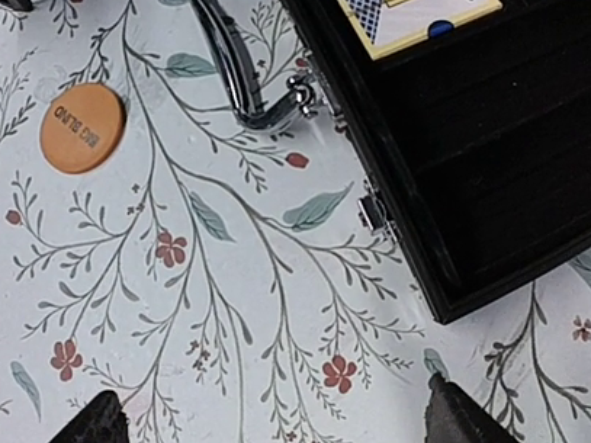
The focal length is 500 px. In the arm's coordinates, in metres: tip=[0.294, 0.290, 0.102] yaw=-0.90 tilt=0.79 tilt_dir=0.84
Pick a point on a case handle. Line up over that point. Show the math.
Case handle: pixel (228, 47)
Going straight down, the gripper lands at: (318, 372)
Offset right in the image: about -0.034 m
Offset up in the image: about 0.143 m
Image right, in the arm's axes = (cos(yaw), sin(yaw)) = (cos(-0.90), sin(-0.90)) = (0.622, -0.783)
Image up, in the arm's axes = (-sin(yaw), cos(yaw)) = (0.783, 0.622)
Move = offset right * image right + offset up * image up = -0.034 * (0.622, -0.783) + 0.143 * (0.783, 0.622) = (0.091, 0.116) m
Target = tip + move = (0.294, 0.290) + (0.091, 0.116) = (0.385, 0.406) m
Distance to move = sqrt(0.091^2 + 0.116^2) = 0.147 m
Lined up already (within 0.02 m)? 0.147 >= 0.02, so no
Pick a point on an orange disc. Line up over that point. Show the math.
Orange disc: pixel (86, 119)
Going straight down, the gripper lands at: (318, 372)
Offset right in the image: about -0.110 m
Offset up in the image: about 0.118 m
Image right, in the arm's axes = (cos(yaw), sin(yaw)) = (cos(-0.90), sin(-0.90)) = (0.622, -0.783)
Image up, in the arm's axes = (-sin(yaw), cos(yaw)) = (0.783, 0.622)
Move = offset right * image right + offset up * image up = -0.110 * (0.622, -0.783) + 0.118 * (0.783, 0.622) = (0.024, 0.160) m
Target = tip + move = (0.294, 0.290) + (0.024, 0.160) = (0.318, 0.450) m
Distance to move = sqrt(0.024^2 + 0.160^2) = 0.162 m
Lined up already (within 0.02 m)? 0.162 >= 0.02, so no
